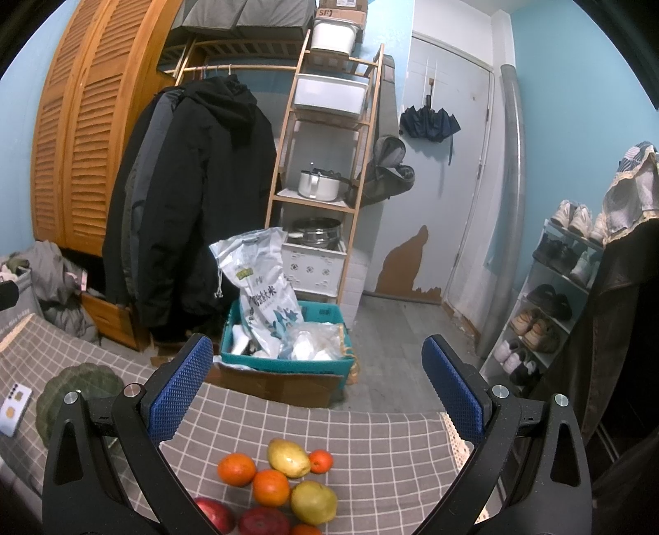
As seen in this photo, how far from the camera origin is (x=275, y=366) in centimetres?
59.6

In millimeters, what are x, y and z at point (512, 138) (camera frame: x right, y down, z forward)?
(1216, -804, 1089)

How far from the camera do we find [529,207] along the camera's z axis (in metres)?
1.063

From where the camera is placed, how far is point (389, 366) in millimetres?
1138

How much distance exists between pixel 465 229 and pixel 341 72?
1.375 m

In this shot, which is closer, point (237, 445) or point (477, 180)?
point (237, 445)

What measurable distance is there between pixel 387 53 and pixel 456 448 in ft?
4.674

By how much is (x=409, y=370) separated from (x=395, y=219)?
3.169 ft

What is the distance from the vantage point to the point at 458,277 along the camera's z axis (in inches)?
67.14

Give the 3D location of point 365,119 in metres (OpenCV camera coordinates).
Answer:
(0.162, -0.509, 0.767)

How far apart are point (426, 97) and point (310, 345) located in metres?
1.640

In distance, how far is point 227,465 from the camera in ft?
0.866

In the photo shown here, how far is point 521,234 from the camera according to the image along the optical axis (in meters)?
1.115

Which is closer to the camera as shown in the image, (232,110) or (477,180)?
(232,110)

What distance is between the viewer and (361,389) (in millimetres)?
971

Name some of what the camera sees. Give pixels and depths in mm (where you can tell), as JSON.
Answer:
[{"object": "teal bin", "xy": [288, 354], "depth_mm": 641}, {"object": "shoe rack", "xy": [564, 326]}, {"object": "white phone", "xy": [15, 405]}]

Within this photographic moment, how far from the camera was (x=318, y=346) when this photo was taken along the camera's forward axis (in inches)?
26.12

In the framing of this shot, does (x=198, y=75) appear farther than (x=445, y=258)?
No
